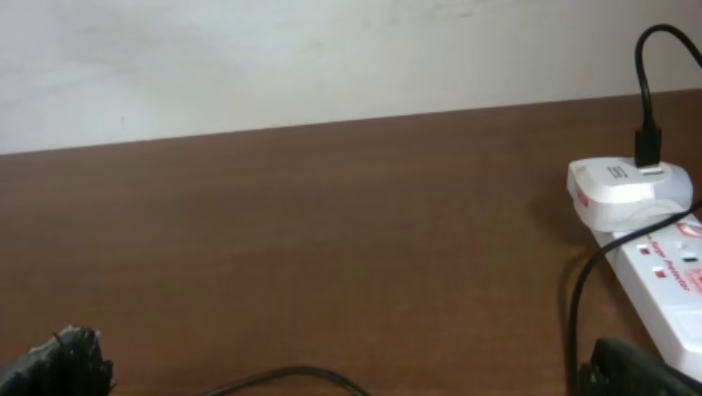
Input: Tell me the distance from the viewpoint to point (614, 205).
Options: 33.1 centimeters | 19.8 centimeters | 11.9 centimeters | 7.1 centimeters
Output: 33.1 centimeters
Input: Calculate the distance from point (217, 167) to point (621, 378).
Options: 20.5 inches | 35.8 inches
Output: 20.5 inches
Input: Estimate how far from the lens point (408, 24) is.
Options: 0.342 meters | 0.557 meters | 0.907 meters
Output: 0.557 meters
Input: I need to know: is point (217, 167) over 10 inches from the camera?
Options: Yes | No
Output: Yes
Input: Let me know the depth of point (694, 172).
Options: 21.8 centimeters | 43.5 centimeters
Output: 43.5 centimeters
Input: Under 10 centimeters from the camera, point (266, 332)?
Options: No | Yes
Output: No
